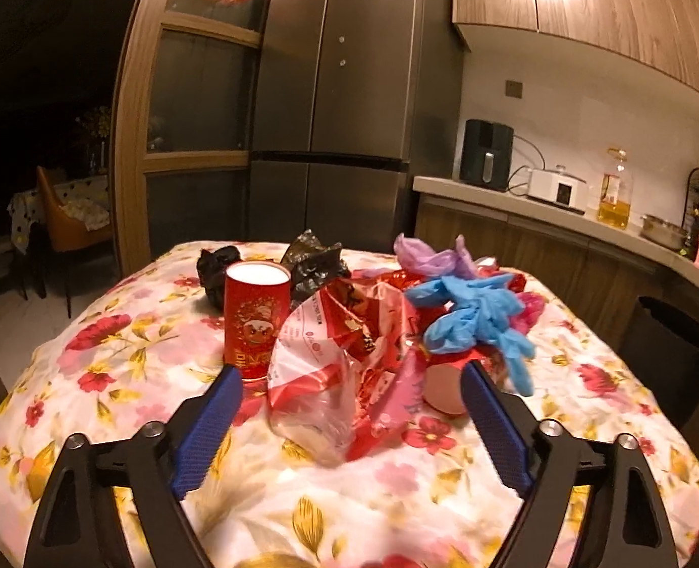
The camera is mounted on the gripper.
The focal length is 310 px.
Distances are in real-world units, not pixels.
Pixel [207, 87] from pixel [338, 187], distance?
~29.9 inches.
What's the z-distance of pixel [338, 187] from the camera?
~41.2 inches.
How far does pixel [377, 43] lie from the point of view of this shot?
~31.3 inches.
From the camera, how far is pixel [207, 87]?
~39.7 inches.
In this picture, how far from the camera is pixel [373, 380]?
~8.0 inches.
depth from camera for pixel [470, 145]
~45.6 inches.
